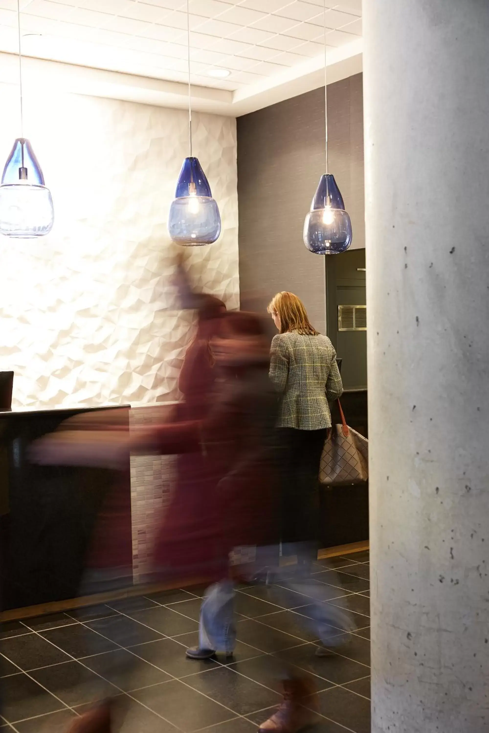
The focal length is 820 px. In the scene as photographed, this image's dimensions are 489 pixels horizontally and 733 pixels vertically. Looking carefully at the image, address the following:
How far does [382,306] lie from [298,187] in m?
4.43

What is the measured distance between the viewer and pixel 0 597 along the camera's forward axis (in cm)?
435

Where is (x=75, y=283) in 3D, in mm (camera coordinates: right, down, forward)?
(-1317, -646, 6367)

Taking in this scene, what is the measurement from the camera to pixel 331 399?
4.49 metres

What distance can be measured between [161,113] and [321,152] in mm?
1426

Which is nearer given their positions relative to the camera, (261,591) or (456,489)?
(456,489)

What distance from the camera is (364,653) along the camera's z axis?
383 cm

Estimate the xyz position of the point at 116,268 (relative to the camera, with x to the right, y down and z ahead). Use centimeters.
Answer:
(-104, -79, 658)

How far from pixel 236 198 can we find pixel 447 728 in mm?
5643

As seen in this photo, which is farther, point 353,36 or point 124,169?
point 124,169

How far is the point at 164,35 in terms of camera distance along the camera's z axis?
5336 millimetres

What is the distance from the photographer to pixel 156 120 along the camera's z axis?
6.72 metres

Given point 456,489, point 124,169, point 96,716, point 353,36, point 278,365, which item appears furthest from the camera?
point 124,169

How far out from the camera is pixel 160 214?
683cm

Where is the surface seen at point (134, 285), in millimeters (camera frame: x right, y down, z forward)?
(-902, -666, 6676)

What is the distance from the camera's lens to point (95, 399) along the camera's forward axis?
253 inches

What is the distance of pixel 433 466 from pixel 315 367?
6.97 ft

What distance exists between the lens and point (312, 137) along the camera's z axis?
639 centimetres

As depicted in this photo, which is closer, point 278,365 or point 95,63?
point 278,365

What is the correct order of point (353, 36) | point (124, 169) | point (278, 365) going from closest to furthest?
point (278, 365), point (353, 36), point (124, 169)

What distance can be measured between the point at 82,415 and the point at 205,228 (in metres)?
1.28

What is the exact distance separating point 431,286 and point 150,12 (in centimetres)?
353

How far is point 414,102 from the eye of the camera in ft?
7.27
